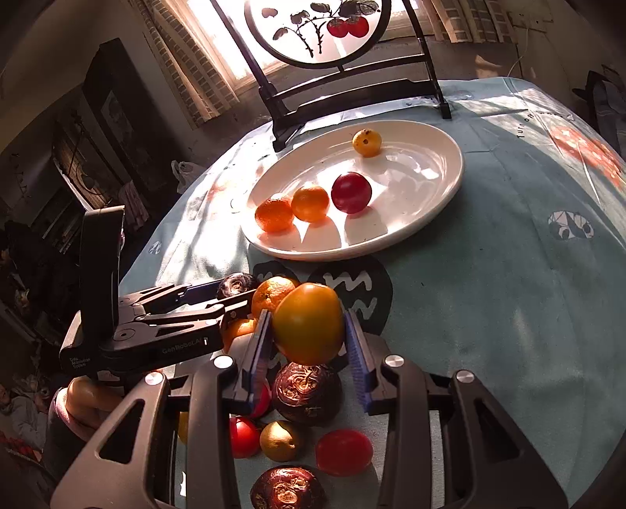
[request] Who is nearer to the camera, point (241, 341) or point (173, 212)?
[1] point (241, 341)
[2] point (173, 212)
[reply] [1] point (241, 341)
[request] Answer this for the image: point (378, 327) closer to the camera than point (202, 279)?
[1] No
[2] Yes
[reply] [2] Yes
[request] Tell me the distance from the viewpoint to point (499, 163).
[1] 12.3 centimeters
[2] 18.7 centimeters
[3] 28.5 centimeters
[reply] [2] 18.7 centimeters
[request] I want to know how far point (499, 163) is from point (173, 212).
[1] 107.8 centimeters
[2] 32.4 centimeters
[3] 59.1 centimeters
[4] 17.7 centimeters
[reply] [3] 59.1 centimeters
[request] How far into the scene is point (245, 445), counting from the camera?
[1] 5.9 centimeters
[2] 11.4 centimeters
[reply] [2] 11.4 centimeters
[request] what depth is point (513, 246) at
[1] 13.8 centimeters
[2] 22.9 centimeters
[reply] [1] 13.8 centimeters
